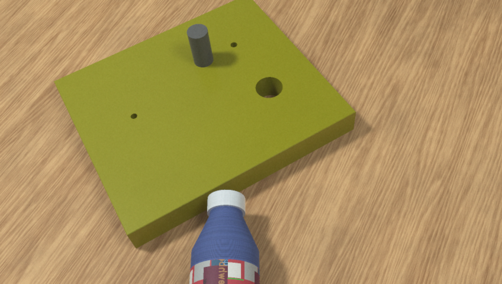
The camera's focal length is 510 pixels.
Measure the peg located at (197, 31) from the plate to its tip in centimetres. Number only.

4

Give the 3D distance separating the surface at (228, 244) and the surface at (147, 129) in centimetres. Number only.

15

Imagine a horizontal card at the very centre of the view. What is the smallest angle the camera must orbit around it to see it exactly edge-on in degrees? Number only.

55

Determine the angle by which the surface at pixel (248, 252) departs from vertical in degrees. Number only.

40

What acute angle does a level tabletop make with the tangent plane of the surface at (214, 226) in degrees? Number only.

30

